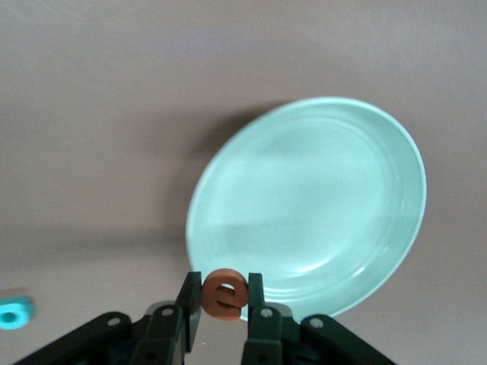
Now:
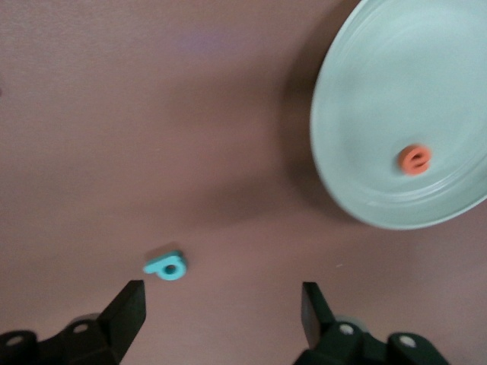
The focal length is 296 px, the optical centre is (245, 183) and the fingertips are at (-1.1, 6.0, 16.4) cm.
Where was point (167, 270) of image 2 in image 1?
[6, 317]
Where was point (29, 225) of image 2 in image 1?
out of view
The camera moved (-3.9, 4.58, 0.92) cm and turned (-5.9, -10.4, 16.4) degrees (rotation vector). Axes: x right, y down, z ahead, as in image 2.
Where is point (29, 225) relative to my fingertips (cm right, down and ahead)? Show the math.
In image 1: out of view, so can't triangulate
Depth by eye ≈ 23.0 cm
Right of the camera ≈ -17.1 cm
Down from the camera ≈ 3.3 cm
From the fingertips = (right, down, depth) − fingertips = (-17.1, 3.3, 23.0) − (-1.1, 6.0, 16.4) = (-16.0, -2.7, 6.6) cm
Would closing now pinch that exact spot? no
